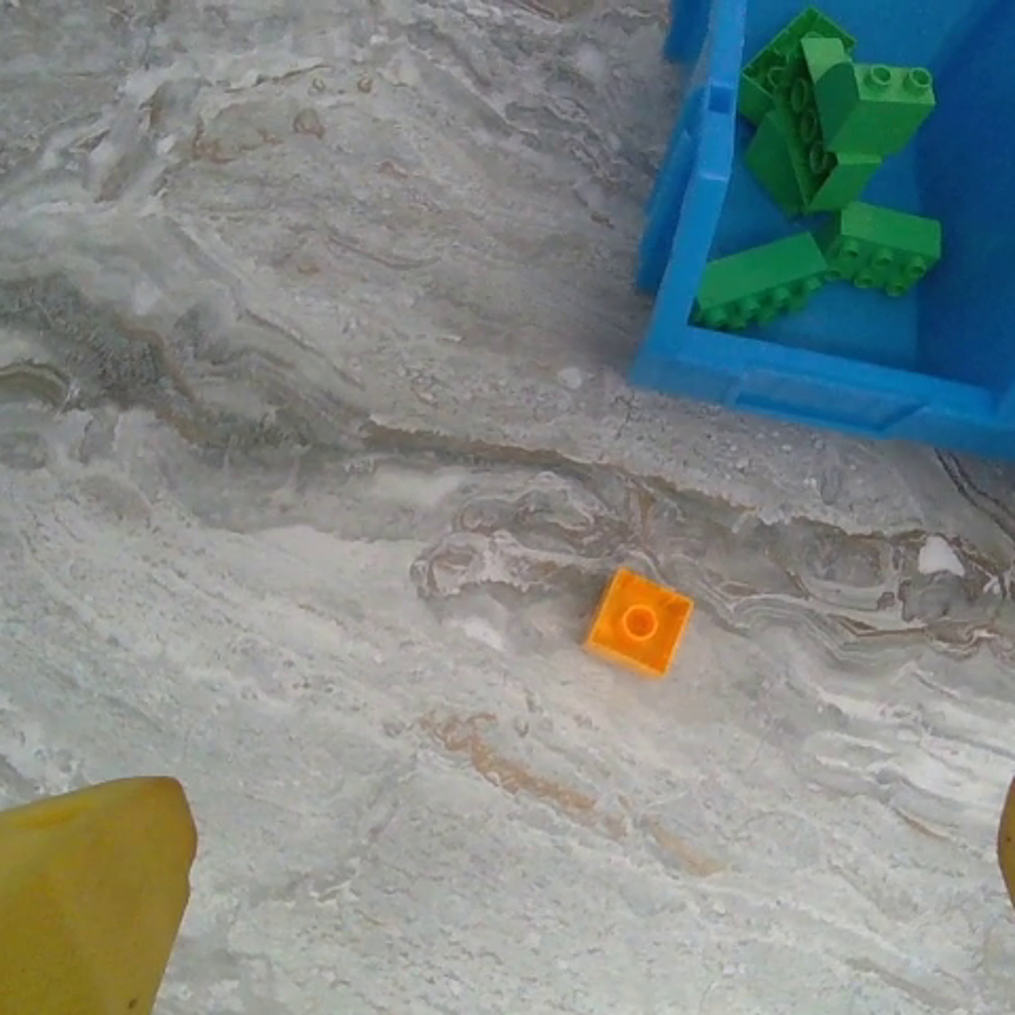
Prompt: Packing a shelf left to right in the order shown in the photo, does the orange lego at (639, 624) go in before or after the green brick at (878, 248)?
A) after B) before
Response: B)

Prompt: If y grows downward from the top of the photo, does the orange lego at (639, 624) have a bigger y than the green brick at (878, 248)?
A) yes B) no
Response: A)

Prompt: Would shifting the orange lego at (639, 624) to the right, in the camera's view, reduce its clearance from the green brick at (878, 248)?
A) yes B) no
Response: A)

